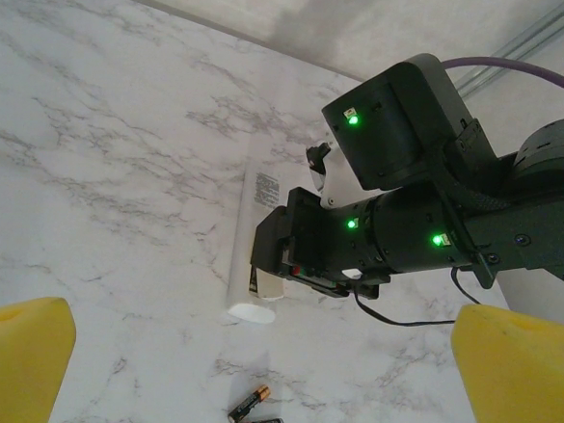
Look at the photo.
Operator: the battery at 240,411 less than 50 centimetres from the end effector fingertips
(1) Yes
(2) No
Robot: (1) Yes
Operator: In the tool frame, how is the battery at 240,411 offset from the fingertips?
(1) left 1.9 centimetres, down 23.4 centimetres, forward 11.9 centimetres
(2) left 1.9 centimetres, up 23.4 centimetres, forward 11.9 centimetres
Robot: (1) left 1.9 centimetres, down 23.4 centimetres, forward 11.9 centimetres
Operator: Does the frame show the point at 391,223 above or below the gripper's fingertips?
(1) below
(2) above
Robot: (2) above
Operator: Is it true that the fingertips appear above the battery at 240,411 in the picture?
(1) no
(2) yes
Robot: (2) yes
